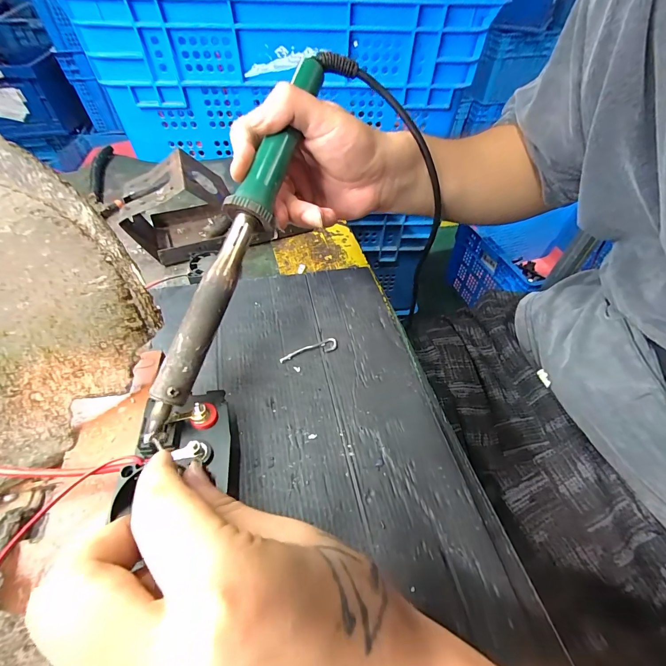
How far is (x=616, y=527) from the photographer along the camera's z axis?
279mm

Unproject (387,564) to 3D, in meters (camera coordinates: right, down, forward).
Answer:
(0.029, 0.124, 0.182)

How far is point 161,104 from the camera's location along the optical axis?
51.2 cm

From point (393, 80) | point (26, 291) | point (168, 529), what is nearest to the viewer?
point (168, 529)

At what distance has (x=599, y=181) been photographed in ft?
0.933

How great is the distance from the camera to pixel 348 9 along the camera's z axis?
17.12 inches

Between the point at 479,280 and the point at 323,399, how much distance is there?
1.131m

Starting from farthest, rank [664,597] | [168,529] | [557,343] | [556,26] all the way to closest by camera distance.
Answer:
[556,26]
[557,343]
[664,597]
[168,529]

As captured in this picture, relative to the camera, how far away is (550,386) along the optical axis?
1.126 feet

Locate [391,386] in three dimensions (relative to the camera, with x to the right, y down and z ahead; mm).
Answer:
(43, 40, 253)

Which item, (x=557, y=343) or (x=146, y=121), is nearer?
(x=557, y=343)

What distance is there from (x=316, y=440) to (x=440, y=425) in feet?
0.281

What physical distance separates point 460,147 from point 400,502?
0.997 feet

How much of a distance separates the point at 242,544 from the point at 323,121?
0.234m

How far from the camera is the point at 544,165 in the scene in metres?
0.323

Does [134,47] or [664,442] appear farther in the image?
[134,47]

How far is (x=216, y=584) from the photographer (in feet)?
0.290

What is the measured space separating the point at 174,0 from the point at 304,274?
0.402 m

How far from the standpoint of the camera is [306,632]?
0.301 feet

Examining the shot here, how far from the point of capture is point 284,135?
0.223 meters

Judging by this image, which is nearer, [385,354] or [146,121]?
[385,354]

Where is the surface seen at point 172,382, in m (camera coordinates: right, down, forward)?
(-0.089, 0.027, 0.188)

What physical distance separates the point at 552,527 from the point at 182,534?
0.328 m
